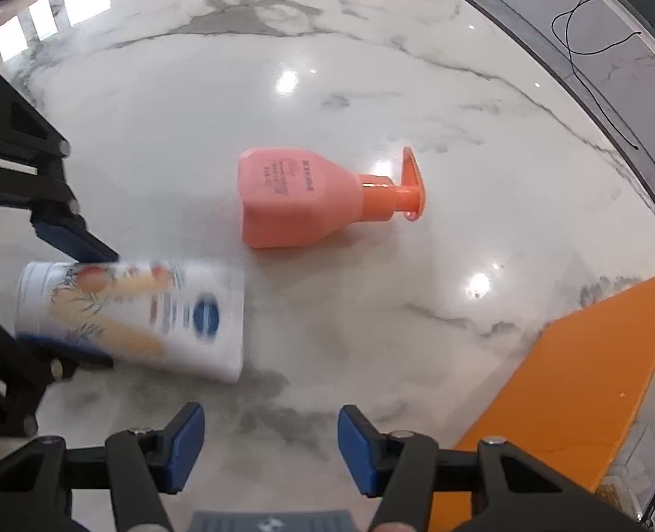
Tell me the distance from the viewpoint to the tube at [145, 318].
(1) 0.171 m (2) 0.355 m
1

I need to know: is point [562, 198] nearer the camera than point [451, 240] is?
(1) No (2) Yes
1

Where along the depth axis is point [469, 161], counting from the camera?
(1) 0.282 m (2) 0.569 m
1

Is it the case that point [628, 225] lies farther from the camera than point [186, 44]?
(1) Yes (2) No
1

